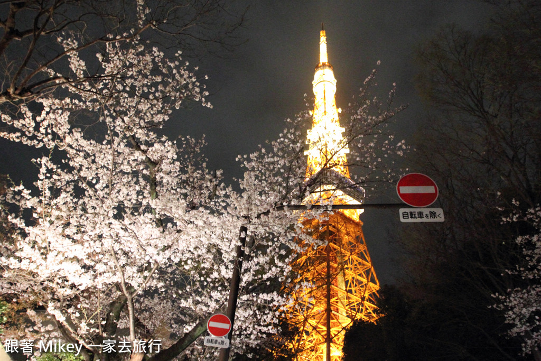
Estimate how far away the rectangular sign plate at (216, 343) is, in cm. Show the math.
Opposite edges: (203, 341), (229, 343)
Real span ≈ 32.6 cm
Apparent span = √((229 − 203)² + (343 − 341)²) = 26 px
Focal length ≈ 340 px
Depth = focal length × real span / apparent span = 340 × 32.6 / 26 = 426.3 cm
